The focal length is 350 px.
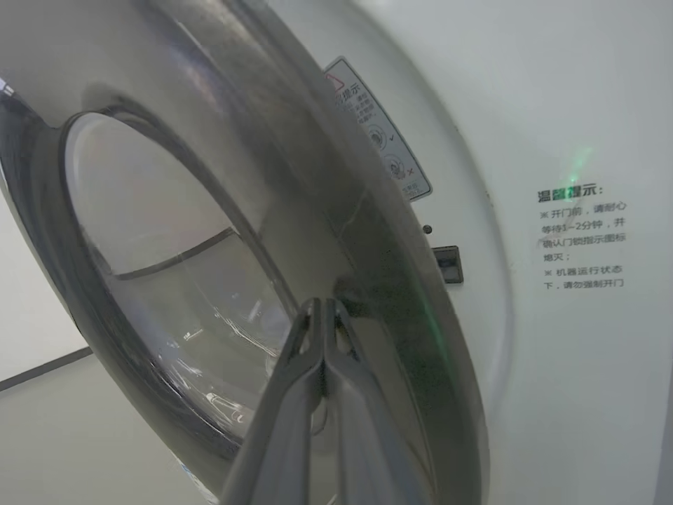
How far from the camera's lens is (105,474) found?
2.318ft

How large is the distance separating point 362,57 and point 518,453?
0.675 ft

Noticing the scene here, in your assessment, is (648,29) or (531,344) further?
(531,344)

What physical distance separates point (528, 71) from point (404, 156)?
54 mm

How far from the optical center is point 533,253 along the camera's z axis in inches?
5.39

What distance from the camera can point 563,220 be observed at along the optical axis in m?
0.128

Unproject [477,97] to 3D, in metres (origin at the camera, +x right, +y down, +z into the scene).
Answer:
(0.050, -0.054, 0.123)

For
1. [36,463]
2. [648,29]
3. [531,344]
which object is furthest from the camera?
[36,463]

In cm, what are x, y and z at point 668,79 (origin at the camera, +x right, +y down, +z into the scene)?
(9.6, -5.0, 10.0)

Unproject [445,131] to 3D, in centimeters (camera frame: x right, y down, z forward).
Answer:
(4.2, -4.7, 13.4)

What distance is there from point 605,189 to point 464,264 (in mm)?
61

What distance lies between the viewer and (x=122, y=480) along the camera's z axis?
0.682m

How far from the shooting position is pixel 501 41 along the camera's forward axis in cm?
11.3

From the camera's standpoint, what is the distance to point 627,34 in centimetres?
10.0

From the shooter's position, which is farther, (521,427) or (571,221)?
(521,427)

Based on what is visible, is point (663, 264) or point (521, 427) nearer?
point (663, 264)

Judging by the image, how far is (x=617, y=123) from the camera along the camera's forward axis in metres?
0.109

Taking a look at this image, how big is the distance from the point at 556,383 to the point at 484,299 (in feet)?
0.151

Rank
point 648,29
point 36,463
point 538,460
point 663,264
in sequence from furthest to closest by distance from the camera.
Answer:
1. point 36,463
2. point 538,460
3. point 663,264
4. point 648,29

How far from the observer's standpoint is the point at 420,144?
0.146 metres

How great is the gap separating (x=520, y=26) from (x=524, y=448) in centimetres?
18.9

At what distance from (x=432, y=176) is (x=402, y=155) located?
0.65 inches

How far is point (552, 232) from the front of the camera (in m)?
0.131
